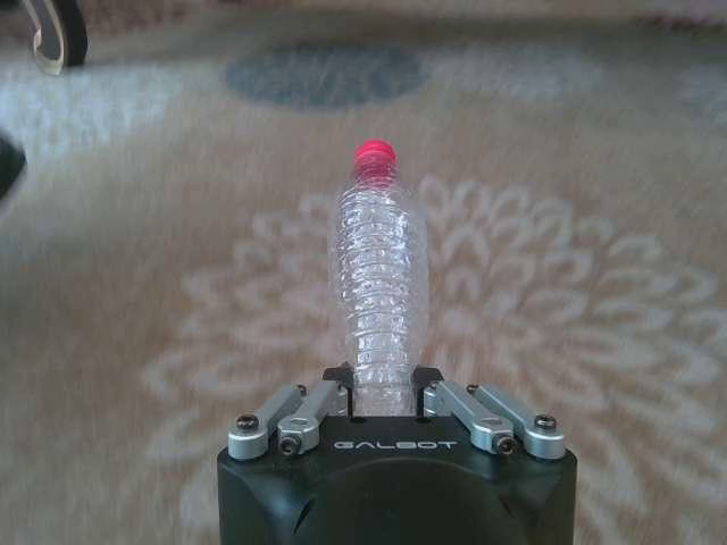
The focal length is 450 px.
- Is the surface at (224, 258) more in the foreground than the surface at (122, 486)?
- no
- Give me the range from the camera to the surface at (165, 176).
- about 0.582 m
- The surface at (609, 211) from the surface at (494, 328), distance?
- about 0.250 m
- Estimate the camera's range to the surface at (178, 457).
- about 0.295 m
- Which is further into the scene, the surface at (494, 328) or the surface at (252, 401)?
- the surface at (494, 328)
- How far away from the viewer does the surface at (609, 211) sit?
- about 0.508 m
